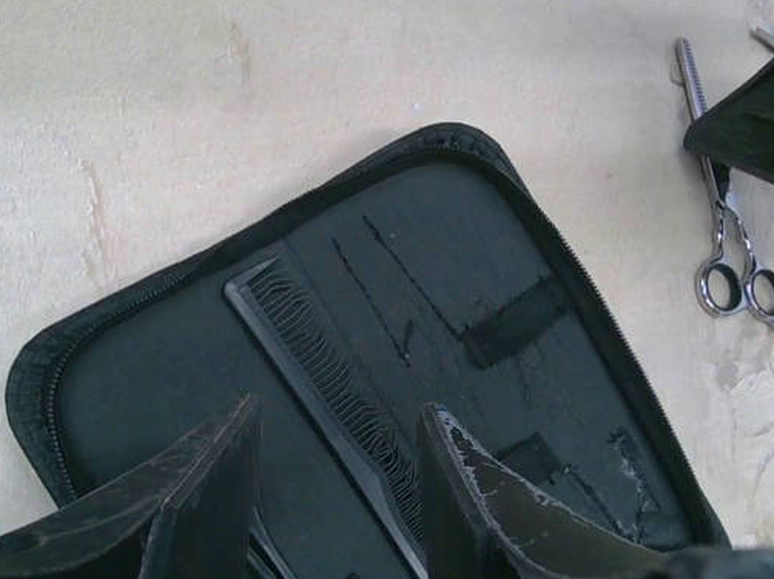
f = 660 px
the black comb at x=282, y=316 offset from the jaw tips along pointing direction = 73mm
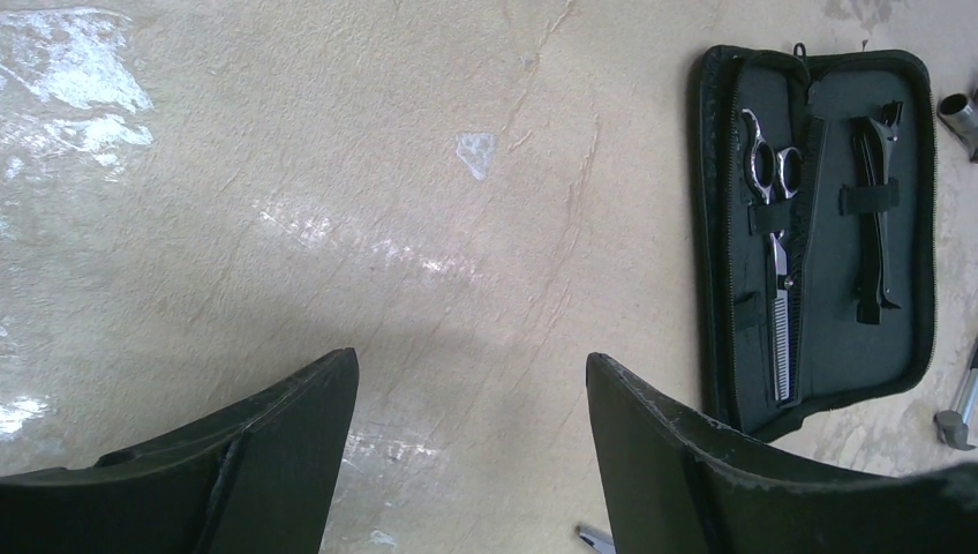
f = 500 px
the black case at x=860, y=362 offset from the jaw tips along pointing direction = 89mm
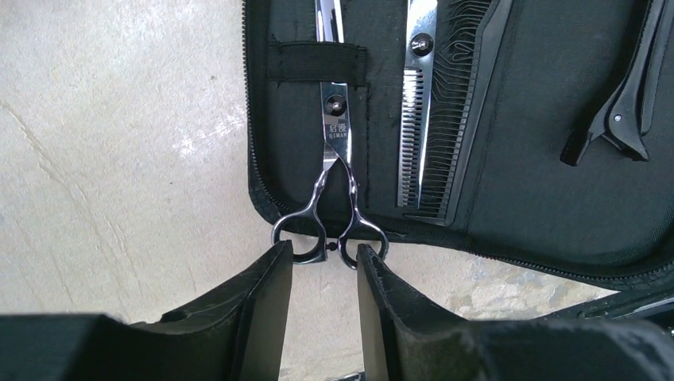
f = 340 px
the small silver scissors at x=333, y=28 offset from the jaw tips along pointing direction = 59mm
